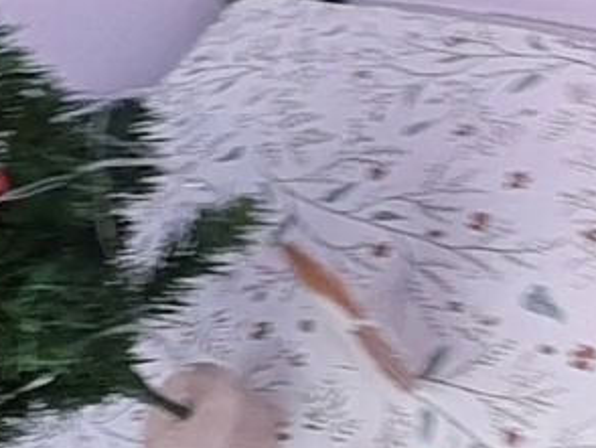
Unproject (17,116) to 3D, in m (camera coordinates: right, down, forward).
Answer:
(-0.108, -0.042, 0.250)

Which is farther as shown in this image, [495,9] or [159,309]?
[495,9]

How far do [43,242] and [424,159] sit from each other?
328 millimetres

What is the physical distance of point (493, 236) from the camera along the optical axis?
442 mm

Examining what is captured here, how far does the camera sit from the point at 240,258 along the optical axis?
562 mm

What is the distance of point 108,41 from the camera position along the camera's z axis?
2.715 feet

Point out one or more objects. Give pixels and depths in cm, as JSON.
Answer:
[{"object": "orange ribbon", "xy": [325, 280], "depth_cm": 33.6}]

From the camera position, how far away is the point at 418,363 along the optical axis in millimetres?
418

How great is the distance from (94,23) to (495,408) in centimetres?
66.9

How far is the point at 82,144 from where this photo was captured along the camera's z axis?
0.900 ft

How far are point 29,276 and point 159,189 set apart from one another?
452mm

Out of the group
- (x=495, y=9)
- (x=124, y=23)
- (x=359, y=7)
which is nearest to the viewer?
(x=495, y=9)

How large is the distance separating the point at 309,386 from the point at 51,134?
0.26 metres

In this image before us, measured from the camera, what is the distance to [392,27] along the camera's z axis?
63.7cm

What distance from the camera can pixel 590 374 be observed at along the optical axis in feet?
1.16

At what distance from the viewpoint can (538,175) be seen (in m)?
0.45

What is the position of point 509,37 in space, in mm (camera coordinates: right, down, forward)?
(175, -156, 544)

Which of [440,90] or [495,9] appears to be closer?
[440,90]
